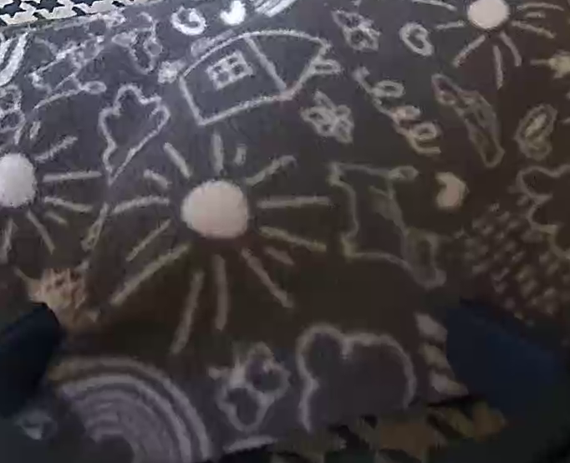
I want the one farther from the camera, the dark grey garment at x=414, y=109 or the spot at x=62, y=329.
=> The dark grey garment at x=414, y=109
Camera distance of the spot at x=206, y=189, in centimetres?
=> 15.3 cm
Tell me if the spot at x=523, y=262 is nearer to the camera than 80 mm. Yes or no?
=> No
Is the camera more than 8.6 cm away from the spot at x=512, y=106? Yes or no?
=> Yes
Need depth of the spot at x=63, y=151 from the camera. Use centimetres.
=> 17.9 cm
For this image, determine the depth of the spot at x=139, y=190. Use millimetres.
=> 156 mm
